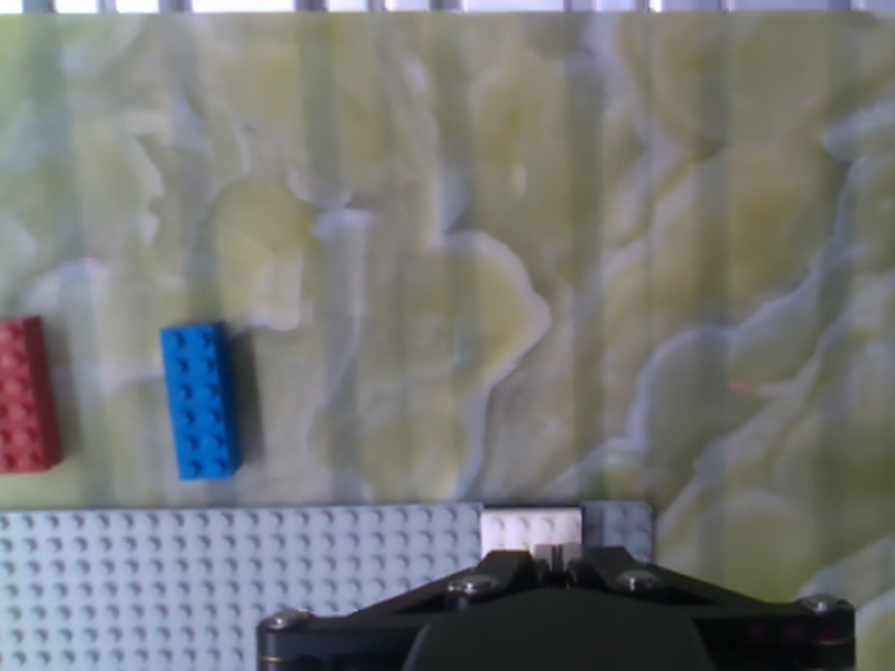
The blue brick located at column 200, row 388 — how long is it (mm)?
47 mm
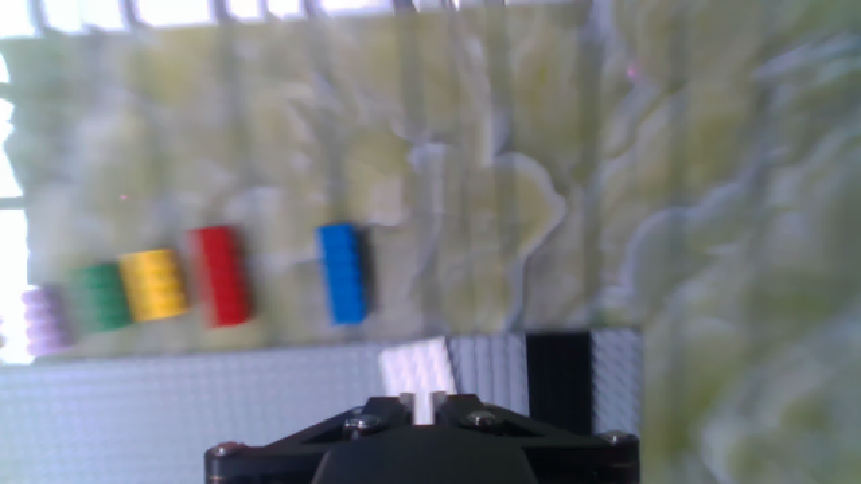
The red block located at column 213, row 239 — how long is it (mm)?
54 mm
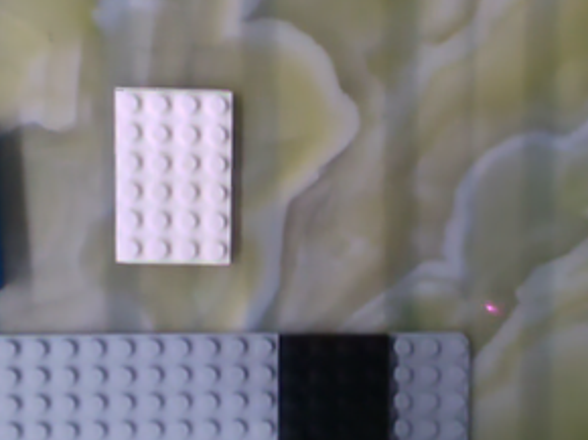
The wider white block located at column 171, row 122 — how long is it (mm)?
48 mm
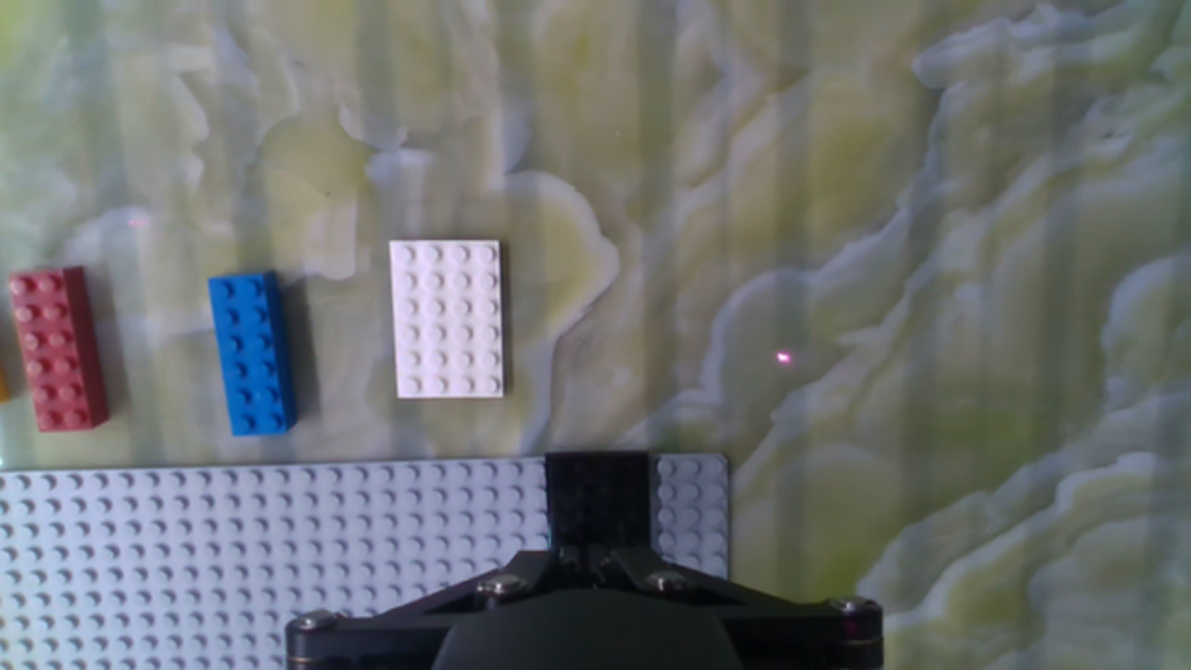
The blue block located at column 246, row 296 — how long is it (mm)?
47 mm
